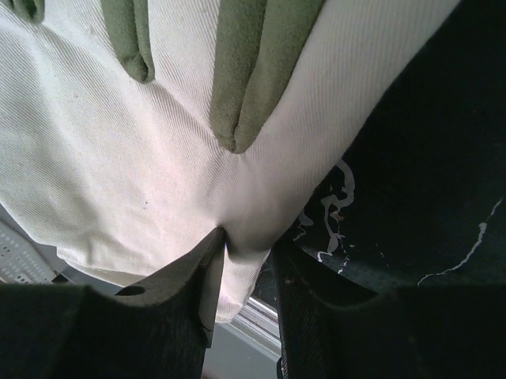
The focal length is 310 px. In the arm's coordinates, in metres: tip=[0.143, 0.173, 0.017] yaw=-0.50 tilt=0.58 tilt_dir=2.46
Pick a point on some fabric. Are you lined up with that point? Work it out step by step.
Fabric: pixel (118, 175)
Going straight down, the gripper lands at: (248, 233)
Error right in the picture ≈ -0.070 m
Error up in the picture ≈ 0.014 m
Picture right, in the arm's axes = (cos(yaw), sin(yaw)) = (cos(-0.50), sin(-0.50)) = (0.878, -0.479)
Picture up, in the arm's axes = (-sin(yaw), cos(yaw)) = (0.479, 0.878)
Move = error right × picture right + error up × picture up = -0.070 × (0.878, -0.479) + 0.014 × (0.479, 0.878) = (-0.055, 0.046) m
New position = tip + move = (0.143, 0.173) + (-0.055, 0.046) = (0.088, 0.219) m
Distance to move = √((-0.055)² + 0.046²) = 0.072 m
Lined up (within 0.02 m)? 0.072 ≥ 0.02, so no
